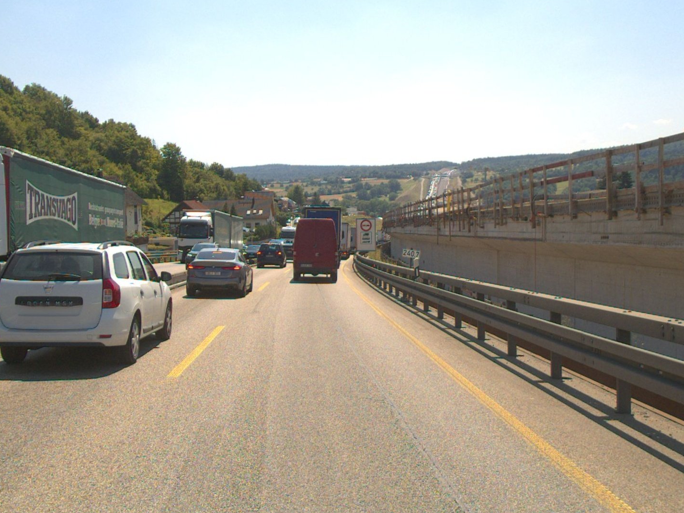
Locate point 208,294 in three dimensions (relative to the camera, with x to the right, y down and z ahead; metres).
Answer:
(-4.27, 1.14, 24.49)

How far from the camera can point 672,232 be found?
17138 millimetres

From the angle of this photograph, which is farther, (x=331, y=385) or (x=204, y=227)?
(x=204, y=227)

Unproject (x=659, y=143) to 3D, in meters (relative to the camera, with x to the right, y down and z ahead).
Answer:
(7.02, -2.37, 17.31)

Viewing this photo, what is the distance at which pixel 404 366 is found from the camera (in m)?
10.2

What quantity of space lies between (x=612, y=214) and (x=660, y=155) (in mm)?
2932

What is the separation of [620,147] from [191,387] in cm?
1438

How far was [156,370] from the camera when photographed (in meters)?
9.59

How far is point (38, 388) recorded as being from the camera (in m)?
8.35

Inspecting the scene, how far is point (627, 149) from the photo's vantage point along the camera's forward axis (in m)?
18.9

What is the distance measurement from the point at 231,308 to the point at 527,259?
15.7 m

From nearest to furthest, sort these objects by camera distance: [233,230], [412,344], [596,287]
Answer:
[412,344] < [596,287] < [233,230]

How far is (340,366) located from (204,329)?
498 centimetres

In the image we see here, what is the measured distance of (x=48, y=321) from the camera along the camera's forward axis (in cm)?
860

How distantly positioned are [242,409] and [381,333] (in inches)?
270

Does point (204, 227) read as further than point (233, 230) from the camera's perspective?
No

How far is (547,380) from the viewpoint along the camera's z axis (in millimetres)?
9372

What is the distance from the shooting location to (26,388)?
8320 mm

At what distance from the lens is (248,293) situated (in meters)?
25.1

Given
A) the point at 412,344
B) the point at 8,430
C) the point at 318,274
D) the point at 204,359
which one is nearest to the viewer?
the point at 8,430

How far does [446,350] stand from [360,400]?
14.3 ft

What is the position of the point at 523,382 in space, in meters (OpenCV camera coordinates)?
(2.12, 1.40, 9.14)

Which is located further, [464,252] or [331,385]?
[464,252]
